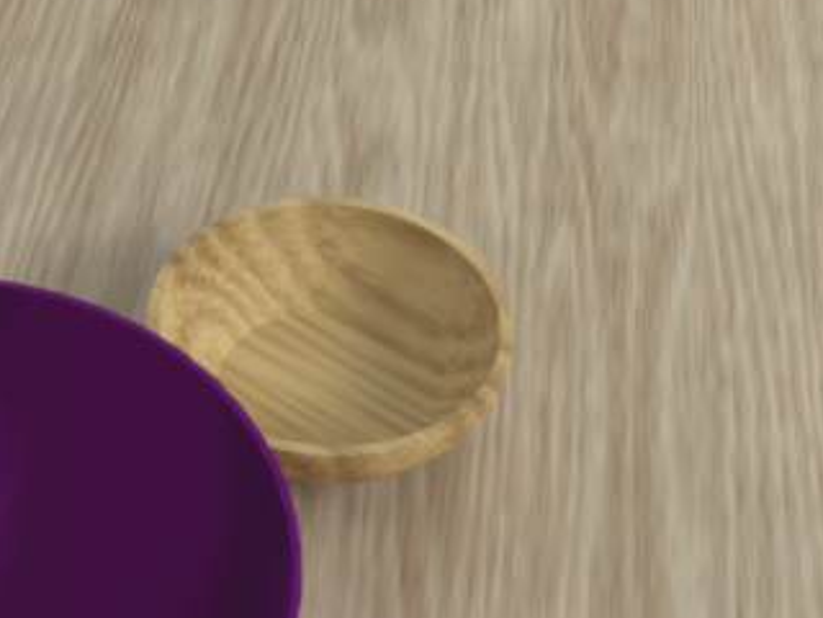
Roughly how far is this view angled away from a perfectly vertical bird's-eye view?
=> 46°
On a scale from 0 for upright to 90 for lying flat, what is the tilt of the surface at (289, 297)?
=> 45°
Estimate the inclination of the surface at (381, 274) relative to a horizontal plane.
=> 55°
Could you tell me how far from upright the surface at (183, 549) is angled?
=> 31°
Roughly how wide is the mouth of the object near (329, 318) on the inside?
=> 9 centimetres
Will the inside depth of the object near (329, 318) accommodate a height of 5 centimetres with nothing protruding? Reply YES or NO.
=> NO
